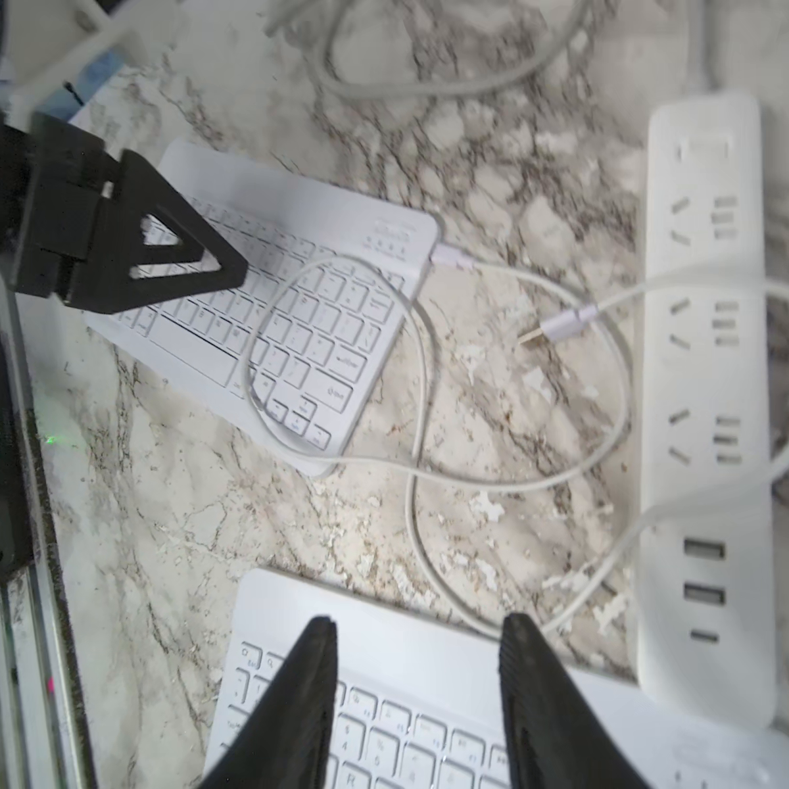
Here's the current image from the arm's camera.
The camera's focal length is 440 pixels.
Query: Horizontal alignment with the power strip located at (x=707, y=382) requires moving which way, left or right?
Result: Right
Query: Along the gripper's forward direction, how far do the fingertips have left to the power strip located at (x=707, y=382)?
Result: 8.8 cm
